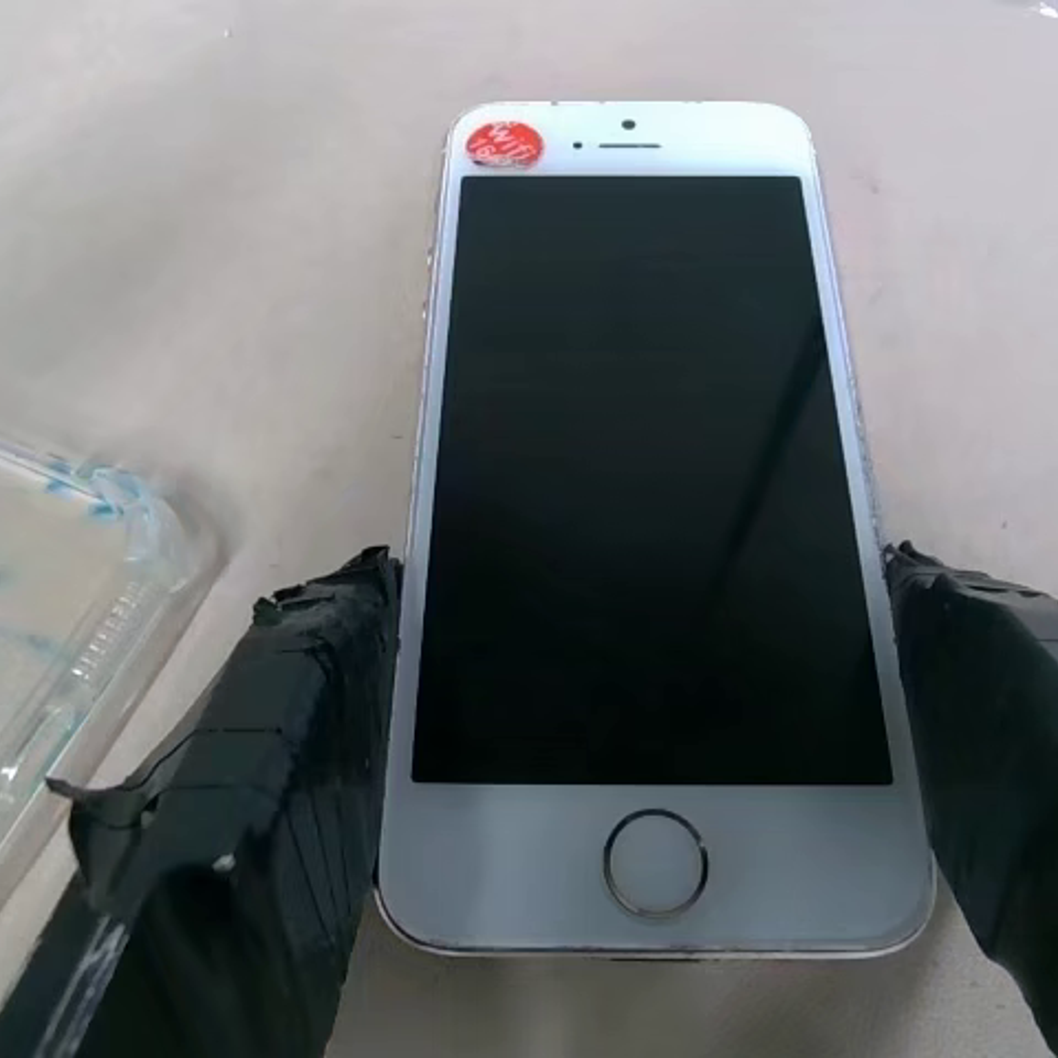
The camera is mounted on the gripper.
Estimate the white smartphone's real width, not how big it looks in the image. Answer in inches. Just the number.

2.1

